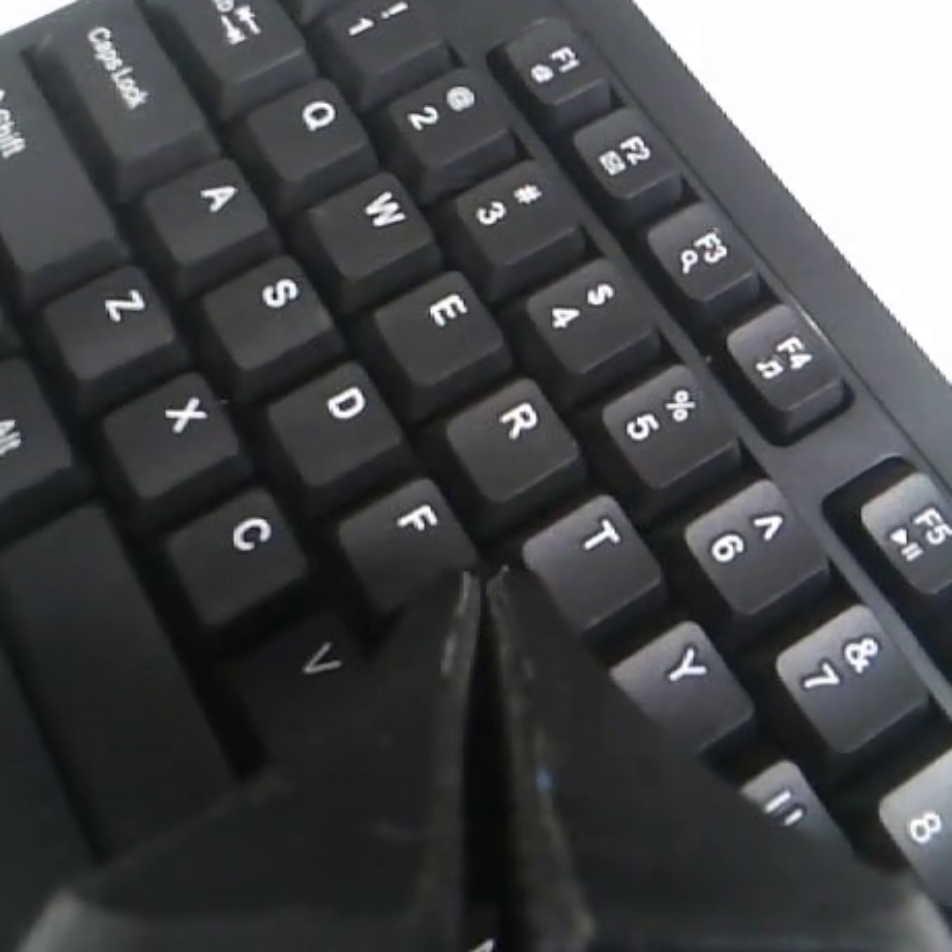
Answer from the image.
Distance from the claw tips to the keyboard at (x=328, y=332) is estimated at 5 cm.
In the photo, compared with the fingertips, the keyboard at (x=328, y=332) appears higher.
